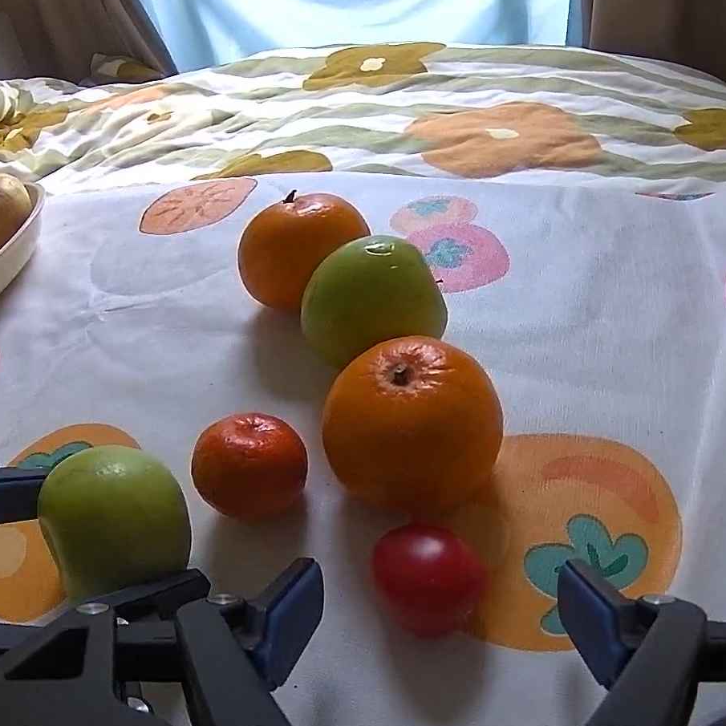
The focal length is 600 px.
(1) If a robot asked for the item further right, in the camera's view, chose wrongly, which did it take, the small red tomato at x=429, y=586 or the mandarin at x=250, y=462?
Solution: the mandarin
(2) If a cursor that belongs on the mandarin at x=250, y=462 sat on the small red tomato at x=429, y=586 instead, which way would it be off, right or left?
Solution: right
